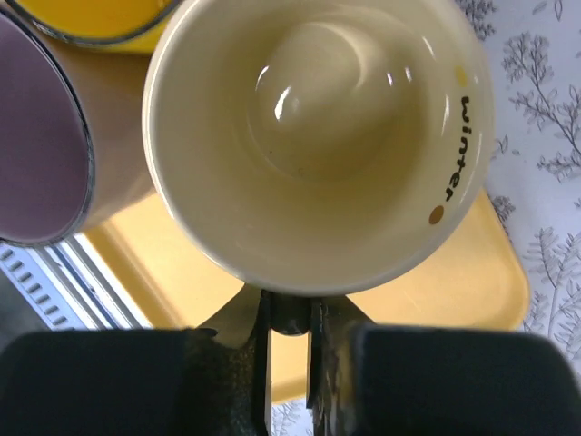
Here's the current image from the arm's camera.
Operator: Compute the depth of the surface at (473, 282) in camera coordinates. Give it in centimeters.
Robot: About 18.5 cm.
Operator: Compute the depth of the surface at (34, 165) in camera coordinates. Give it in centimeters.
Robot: About 12.9 cm.
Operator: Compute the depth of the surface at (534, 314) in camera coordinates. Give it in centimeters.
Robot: About 18.6 cm.
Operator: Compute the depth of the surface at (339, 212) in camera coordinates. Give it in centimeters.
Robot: About 11.3 cm.
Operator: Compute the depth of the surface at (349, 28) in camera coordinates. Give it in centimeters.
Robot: About 10.7 cm.
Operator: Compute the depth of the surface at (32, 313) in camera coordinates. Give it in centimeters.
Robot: About 29.5 cm.
